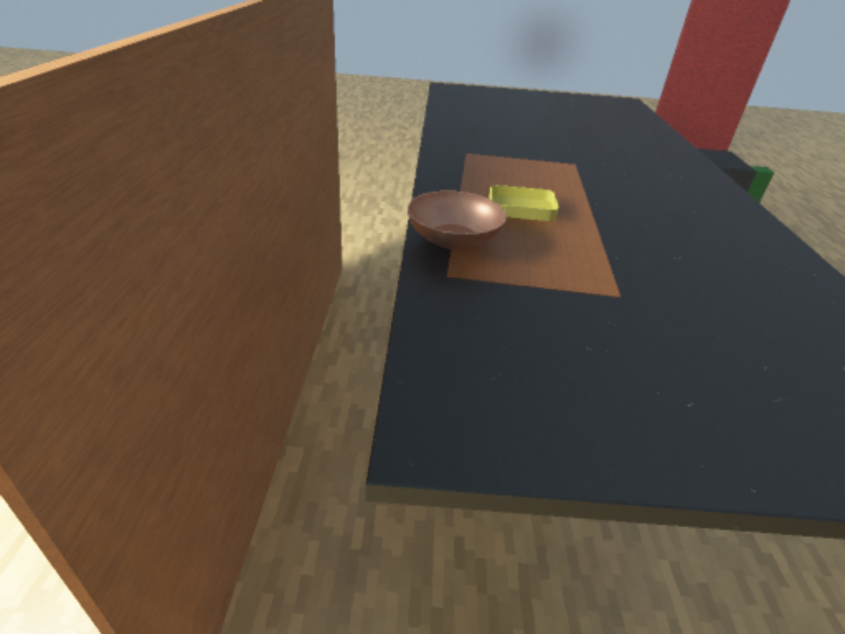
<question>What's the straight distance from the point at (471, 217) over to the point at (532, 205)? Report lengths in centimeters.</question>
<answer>Approx. 15.2 cm</answer>
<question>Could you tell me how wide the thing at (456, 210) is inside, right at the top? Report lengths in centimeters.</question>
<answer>Approx. 14.6 cm</answer>
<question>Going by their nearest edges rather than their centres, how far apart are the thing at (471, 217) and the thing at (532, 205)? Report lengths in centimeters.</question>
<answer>Approx. 4.8 cm</answer>
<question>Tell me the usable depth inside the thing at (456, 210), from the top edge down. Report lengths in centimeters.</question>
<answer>Approx. 4.3 cm</answer>
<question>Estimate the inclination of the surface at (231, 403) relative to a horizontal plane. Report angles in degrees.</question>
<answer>Approx. 90°</answer>
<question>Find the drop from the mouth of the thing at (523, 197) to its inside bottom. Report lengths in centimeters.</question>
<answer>Approx. 1.9 cm</answer>
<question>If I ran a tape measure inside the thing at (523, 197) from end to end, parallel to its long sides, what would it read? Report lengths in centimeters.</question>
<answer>Approx. 11.3 cm</answer>
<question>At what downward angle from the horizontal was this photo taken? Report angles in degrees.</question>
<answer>Approx. 37°</answer>
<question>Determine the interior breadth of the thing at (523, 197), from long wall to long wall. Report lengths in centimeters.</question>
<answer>Approx. 8.4 cm</answer>
